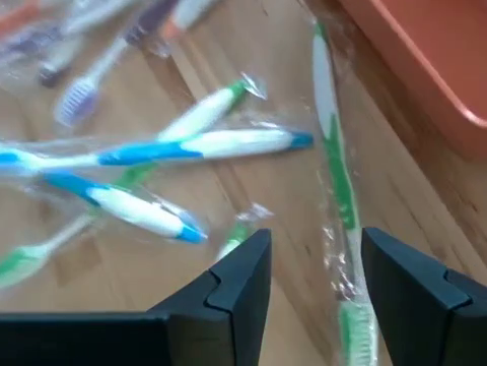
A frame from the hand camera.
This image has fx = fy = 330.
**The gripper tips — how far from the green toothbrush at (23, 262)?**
0.192 metres

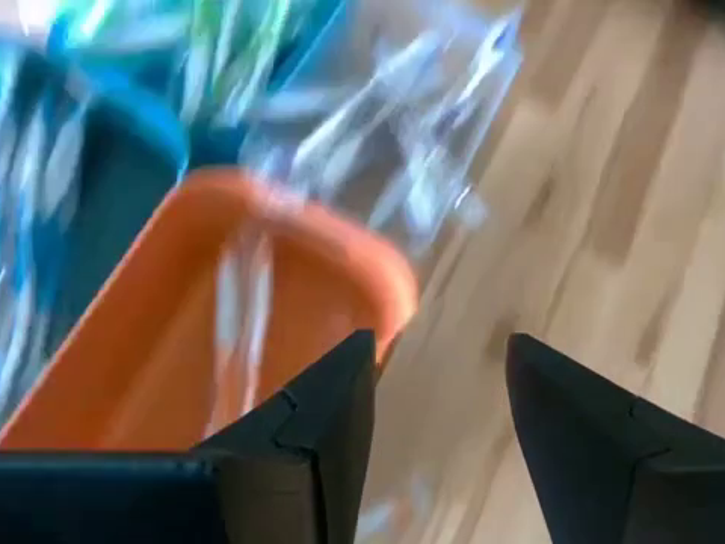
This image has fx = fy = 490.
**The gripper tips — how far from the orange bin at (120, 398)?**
0.249 metres

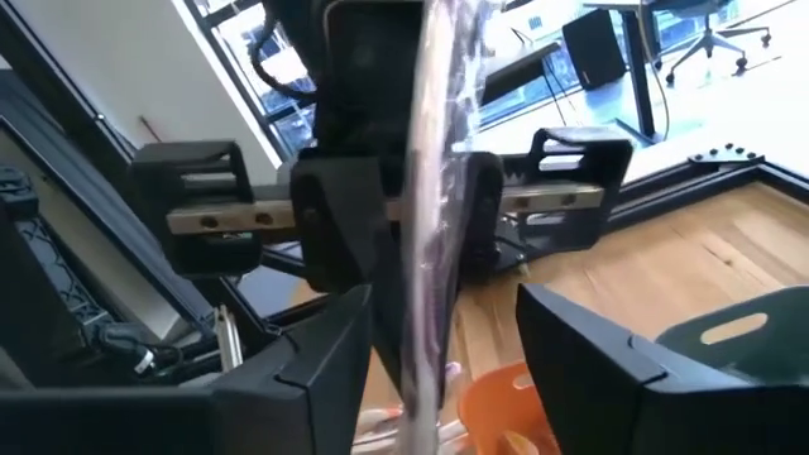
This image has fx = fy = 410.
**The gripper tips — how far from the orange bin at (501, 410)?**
0.281 metres

